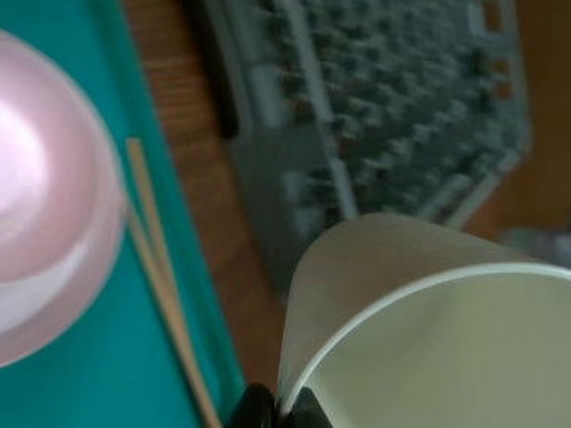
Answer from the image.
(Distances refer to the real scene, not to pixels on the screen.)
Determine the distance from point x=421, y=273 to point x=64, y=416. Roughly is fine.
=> 12 inches.
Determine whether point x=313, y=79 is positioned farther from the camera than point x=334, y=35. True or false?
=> False.
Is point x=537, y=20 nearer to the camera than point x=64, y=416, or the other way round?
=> Point x=64, y=416.
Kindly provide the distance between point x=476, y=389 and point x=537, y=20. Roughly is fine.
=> 31 inches.
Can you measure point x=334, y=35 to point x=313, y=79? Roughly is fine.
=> 7 inches.
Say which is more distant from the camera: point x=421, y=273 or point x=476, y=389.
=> Point x=476, y=389.
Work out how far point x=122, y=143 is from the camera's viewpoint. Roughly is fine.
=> 13 inches.
